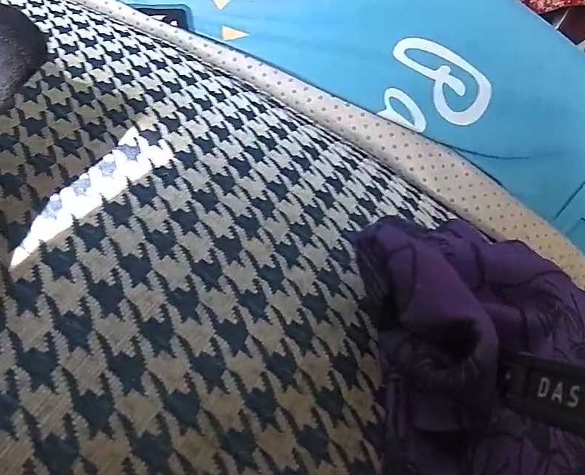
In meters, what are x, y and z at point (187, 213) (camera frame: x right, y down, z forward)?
(-0.050, -0.012, 0.262)

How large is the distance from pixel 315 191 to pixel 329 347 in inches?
4.60

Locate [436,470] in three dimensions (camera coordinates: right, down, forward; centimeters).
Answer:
(6.3, 9.4, 20.9)

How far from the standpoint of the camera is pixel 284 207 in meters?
0.30

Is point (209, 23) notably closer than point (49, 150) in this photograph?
No

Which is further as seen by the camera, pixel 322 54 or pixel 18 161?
pixel 322 54

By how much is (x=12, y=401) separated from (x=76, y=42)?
0.919ft

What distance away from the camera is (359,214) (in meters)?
0.33

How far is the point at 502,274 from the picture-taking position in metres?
0.28

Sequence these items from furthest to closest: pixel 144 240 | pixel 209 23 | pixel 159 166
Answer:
pixel 209 23, pixel 159 166, pixel 144 240

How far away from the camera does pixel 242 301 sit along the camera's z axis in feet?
0.77

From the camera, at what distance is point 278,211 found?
29.5 cm

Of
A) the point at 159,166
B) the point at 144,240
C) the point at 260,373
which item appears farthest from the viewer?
the point at 159,166

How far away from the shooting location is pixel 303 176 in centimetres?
33.5

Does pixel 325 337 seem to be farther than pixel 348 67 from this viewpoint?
No

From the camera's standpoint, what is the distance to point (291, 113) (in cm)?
41.5

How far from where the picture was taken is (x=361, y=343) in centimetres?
25.1

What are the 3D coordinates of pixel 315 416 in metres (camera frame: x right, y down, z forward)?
(0.010, 0.070, 0.209)

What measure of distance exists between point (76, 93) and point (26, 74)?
0.13 m

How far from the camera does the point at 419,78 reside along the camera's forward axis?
40.5cm

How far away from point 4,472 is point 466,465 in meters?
0.18

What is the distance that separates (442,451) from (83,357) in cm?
15.2

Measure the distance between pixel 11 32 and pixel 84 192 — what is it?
0.287 feet
